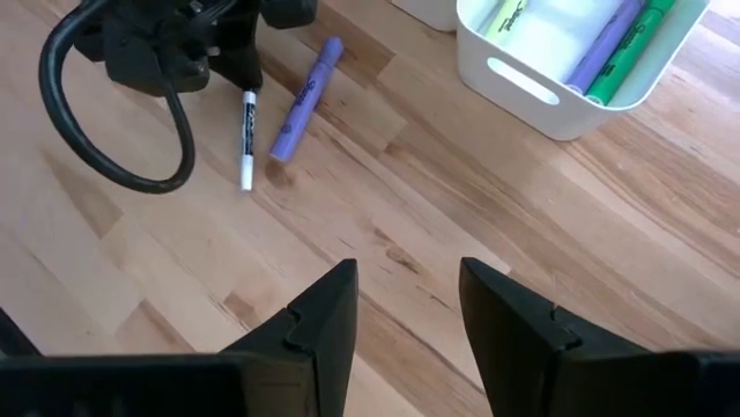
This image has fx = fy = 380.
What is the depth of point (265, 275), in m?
0.317
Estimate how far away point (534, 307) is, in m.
0.074
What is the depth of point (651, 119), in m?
0.308
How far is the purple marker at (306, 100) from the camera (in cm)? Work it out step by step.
Actual size ≈ 12.1 cm
Edge pixels: (278, 158), (338, 38)
Apparent size = sqrt((338 - 278)^2 + (158 - 38)^2) = 134 px
Depth = focal length * actual size / apparent size = 380 * 12.1 / 134 = 34.3 cm
